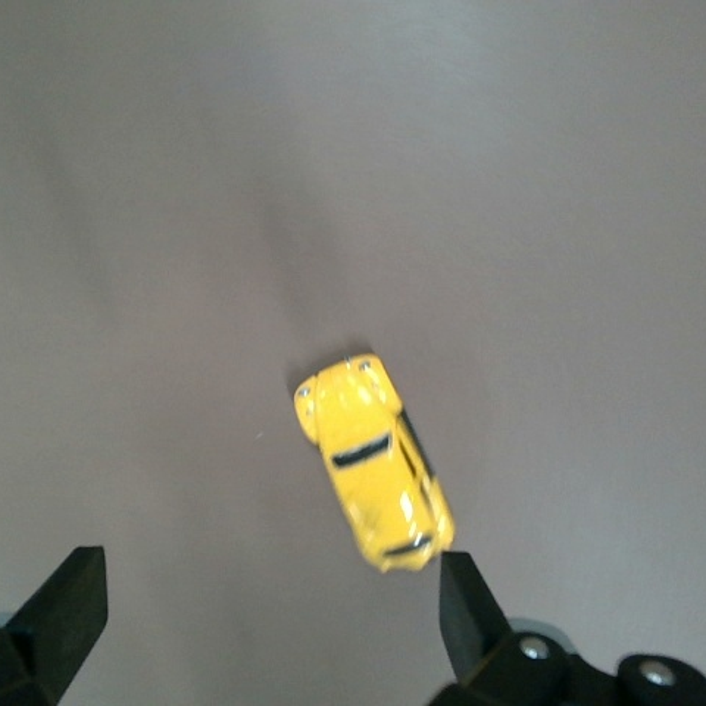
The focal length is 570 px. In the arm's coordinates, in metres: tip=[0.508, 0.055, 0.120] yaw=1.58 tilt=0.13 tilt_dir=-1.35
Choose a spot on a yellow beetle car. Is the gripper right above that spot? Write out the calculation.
Yellow beetle car: pixel (349, 408)
Spot straight below the gripper: (316, 454)
Offset right in the image ≈ 0.015 m
Offset up in the image ≈ 0.023 m
Image right, in the arm's axes = (cos(yaw), sin(yaw)) = (cos(1.58), sin(1.58)) = (-0.009, 1.000)
Image up, in the arm's axes = (-sin(yaw), cos(yaw)) = (-1.000, -0.009)
Move = offset right * image right + offset up * image up = 0.015 * (-0.009, 1.000) + 0.023 * (-1.000, -0.009) = (-0.023, 0.015) m
New position = tip + move = (0.508, 0.055) + (-0.023, 0.015) = (0.485, 0.070) m
Distance to move = sqrt((-0.023)^2 + 0.015^2) = 0.027 m
Lined up (within 0.02 m)? 0.027 >= 0.02, so no
